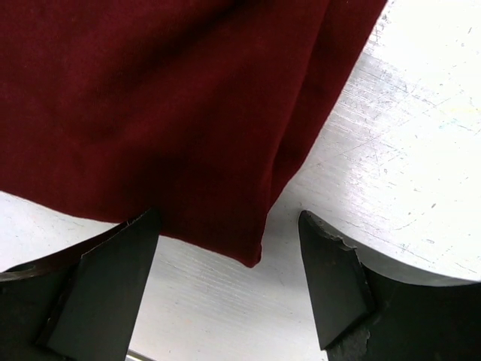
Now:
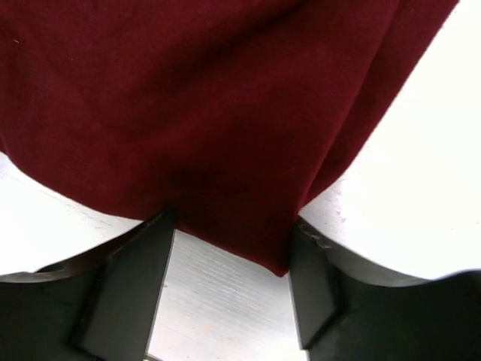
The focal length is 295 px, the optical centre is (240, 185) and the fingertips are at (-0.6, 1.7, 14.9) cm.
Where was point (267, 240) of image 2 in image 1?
[231, 233]
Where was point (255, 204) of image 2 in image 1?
[216, 199]
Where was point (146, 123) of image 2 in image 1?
[105, 125]
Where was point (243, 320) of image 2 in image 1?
[219, 312]
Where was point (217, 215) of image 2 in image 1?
[182, 212]
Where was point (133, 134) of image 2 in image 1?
[94, 136]
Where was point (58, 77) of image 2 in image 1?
[14, 85]
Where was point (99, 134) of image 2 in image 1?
[62, 139]
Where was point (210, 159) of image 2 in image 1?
[169, 157]
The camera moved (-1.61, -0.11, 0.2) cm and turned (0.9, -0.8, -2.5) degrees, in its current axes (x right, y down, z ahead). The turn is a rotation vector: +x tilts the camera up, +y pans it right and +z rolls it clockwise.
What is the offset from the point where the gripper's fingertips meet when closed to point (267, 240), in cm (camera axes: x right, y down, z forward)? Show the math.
In image 1: (231, 233)
Lens distortion: small
Without the rotation = (231, 233) rotated by (-0.9, 0.8, 2.5) degrees = (233, 237)
Disparity in x = 233 - 267 = -34 px
Pixels from centre = 233 - 240 = -7 px
Depth = (focal length * move right - pixels from centre * move ahead) / disparity = (295 * (-1.61) - (-7) * 0.2) / (-34) = (-474.95 - (-1.4)) / (-34) = -473.55 / (-34) = 13.9 cm
Right of the camera = (x - centre x) * depth / focal length = (267 - 240) * 13.9 / 295 = 1.3 cm
Down from the camera = (y - centre y) * depth / focal length = (240 - 185) * 13.9 / 295 = 2.6 cm
From the fingertips = (right, down, depth) - fingertips = (1.3, 2.6, 13.9) - (-0.6, 1.7, 14.9) = (1.9, 0.9, -1.0) cm
Is that point where the fingertips would close? yes
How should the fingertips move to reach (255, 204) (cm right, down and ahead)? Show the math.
In image 1: (216, 199)
Lens distortion: small
Without the rotation = (216, 199) rotated by (-0.9, 0.8, 2.5) degrees = (219, 203)
Disparity in x = 219 - 255 = -36 px
Pixels from centre = 219 - 240 = -21 px
Depth = (focal length * move right - pixels from centre * move ahead) / disparity = (295 * (-1.61) - (-21) * 0.2) / (-36) = (-474.95 - (-4.2)) / (-36) = -470.75 / (-36) = 13.1 cm
Right of the camera = (x - centre x) * depth / focal length = (255 - 240) * 13.1 / 295 = 0.7 cm
Down from the camera = (y - centre y) * depth / focal length = (204 - 185) * 13.1 / 295 = 0.8 cm
From the fingertips = (right, down, depth) - fingertips = (0.7, 0.8, 13.1) - (-0.6, 1.7, 14.9) = (1.3, -0.9, -1.8) cm
Is that point where the fingertips would close? no
